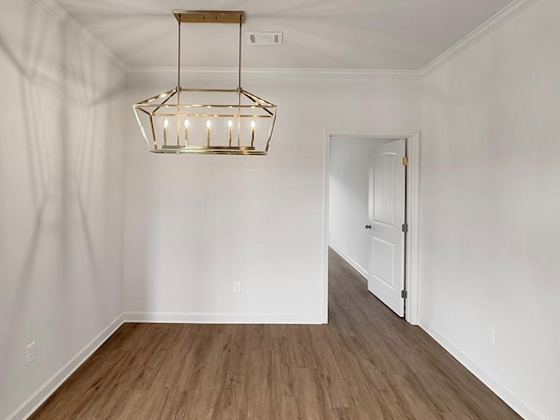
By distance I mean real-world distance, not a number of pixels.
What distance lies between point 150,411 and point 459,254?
107 inches

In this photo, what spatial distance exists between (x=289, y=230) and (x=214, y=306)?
1.16m

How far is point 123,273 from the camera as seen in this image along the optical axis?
3.67m

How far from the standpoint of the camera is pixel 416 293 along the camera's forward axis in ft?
12.5

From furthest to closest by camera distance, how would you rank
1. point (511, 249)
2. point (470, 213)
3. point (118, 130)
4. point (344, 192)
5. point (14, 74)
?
point (344, 192) > point (118, 130) > point (470, 213) > point (511, 249) > point (14, 74)

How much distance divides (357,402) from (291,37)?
2.81m

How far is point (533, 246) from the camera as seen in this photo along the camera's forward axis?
2261 mm

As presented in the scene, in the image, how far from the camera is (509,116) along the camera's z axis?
2.49 meters

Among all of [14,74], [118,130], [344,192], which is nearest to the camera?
[14,74]

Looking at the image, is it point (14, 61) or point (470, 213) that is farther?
point (470, 213)

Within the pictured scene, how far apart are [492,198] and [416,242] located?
1.22m

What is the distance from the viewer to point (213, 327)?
361 centimetres

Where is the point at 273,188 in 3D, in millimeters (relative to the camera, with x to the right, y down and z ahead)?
(-76, -234, 3723)

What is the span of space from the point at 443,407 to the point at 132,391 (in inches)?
84.6

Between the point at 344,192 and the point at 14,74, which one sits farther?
the point at 344,192

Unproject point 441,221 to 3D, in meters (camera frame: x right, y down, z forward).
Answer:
(1.53, 0.11, 3.37)

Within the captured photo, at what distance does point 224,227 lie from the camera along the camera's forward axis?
12.2ft

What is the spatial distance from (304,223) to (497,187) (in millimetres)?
1775

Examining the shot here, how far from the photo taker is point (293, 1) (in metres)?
2.32

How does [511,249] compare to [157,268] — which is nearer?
[511,249]

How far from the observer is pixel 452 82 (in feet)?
10.5

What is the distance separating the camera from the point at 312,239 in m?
3.75

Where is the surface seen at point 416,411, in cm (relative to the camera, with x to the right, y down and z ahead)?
(90, 133, 232)
